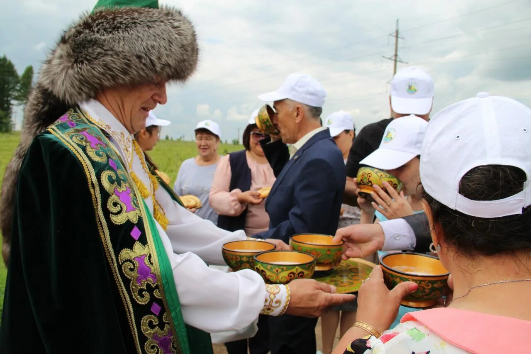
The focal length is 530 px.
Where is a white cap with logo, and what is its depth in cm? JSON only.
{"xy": [398, 143], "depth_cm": 173.6}
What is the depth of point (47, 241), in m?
1.185
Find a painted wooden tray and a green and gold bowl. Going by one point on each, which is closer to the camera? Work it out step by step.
Painted wooden tray: at (346, 274), depth ~ 149.5 cm
Green and gold bowl: at (417, 274), depth ~ 118.8 cm
Comparison: 118.8 < 149.5
Closer to the camera: green and gold bowl
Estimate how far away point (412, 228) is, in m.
1.536
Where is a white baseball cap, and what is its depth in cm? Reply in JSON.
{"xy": [298, 91], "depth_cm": 202.6}
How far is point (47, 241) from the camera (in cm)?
118.5
